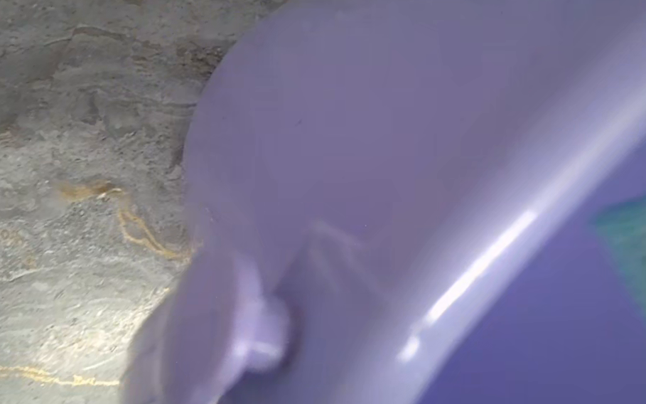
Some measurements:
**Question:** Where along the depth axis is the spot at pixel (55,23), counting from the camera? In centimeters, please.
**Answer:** 18.5 cm

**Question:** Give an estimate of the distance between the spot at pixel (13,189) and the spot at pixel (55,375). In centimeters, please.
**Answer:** 8.3 cm

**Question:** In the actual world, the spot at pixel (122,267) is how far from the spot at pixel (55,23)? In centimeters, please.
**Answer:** 10.4 cm

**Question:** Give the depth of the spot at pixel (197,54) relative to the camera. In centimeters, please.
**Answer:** 21.2 cm

